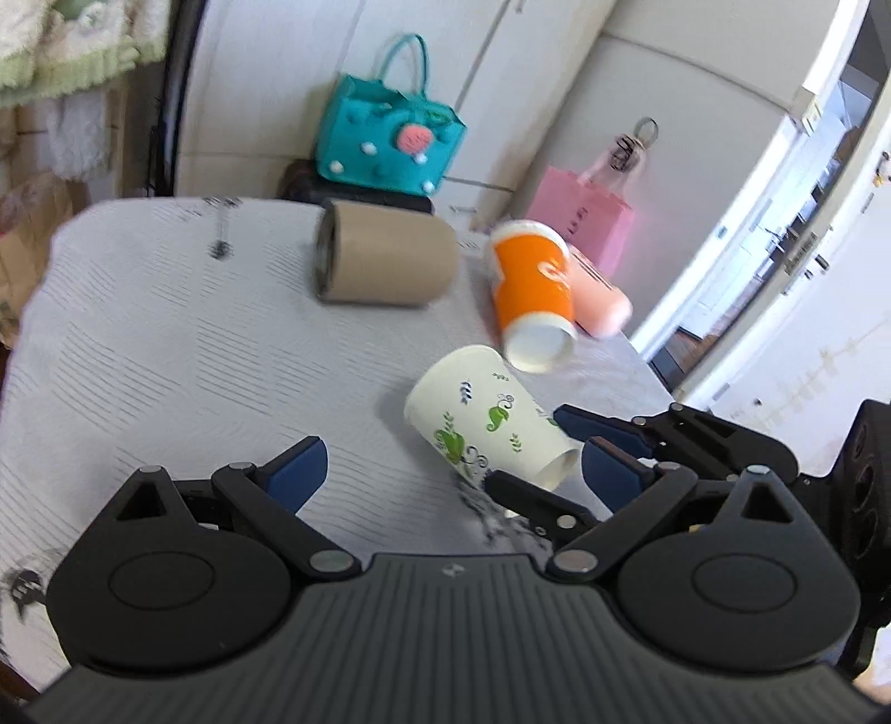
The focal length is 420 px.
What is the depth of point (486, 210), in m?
1.29
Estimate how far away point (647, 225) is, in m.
0.90
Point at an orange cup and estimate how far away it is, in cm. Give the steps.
Location: (527, 255)
Opposite edges: (495, 301), (569, 290)
Apparent size = sqrt((569 - 495)**2 + (301 - 290)**2) = 75 px
Actual size ~ 6.5 cm
Depth = focal length * actual size / apparent size = 420 * 6.5 / 75 = 36.4 cm
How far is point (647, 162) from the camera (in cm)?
88.7
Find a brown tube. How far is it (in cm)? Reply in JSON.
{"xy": [376, 255], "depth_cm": 27.7}
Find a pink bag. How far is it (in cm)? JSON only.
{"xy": [592, 217], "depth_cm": 96.8}
